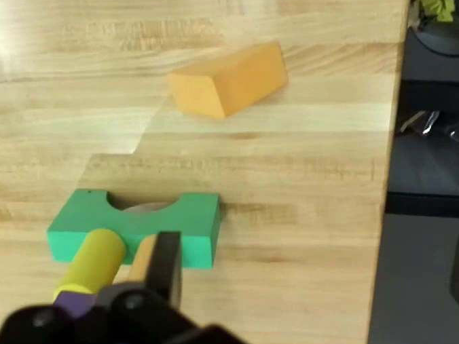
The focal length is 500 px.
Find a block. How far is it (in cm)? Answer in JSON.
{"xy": [216, 86], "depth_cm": 39.4}
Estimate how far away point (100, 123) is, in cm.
48.0
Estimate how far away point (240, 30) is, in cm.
42.1
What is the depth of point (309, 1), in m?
0.402
